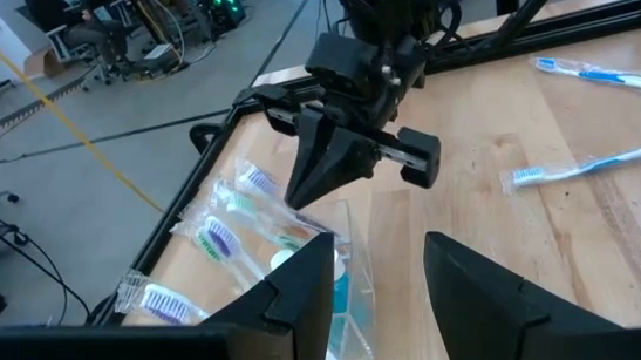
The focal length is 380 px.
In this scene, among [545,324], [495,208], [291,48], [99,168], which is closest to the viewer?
[545,324]

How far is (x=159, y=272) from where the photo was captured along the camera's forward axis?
0.512 m

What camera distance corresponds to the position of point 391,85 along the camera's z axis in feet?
1.078

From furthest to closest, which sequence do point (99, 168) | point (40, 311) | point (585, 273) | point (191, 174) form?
1. point (99, 168)
2. point (40, 311)
3. point (191, 174)
4. point (585, 273)

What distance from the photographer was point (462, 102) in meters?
0.559

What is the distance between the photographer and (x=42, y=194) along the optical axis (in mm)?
3008

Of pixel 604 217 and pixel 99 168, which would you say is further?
pixel 99 168

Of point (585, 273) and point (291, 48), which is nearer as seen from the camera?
point (585, 273)

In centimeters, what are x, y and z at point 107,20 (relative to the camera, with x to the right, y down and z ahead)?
(-247.3, -185.5, 451.6)

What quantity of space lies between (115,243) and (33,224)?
94.4 cm

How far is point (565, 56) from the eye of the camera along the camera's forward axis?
1.828 ft

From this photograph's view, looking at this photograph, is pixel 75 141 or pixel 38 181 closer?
pixel 38 181

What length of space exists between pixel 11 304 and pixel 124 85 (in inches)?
121.46

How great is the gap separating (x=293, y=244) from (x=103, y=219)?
249.4cm

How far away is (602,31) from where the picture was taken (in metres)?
0.559

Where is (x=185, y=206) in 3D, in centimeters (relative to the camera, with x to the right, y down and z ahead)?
(-20.8, 4.2, 60.0)

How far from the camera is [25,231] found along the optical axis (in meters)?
2.648

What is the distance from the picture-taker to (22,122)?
4.617 meters

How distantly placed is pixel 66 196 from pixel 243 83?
5.197 ft

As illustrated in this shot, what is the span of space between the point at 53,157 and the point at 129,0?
2054mm

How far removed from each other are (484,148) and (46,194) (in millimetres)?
3412

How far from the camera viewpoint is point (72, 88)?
490.3 centimetres

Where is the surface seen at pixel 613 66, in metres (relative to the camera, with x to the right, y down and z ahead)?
(0.409, -0.159, 0.501)
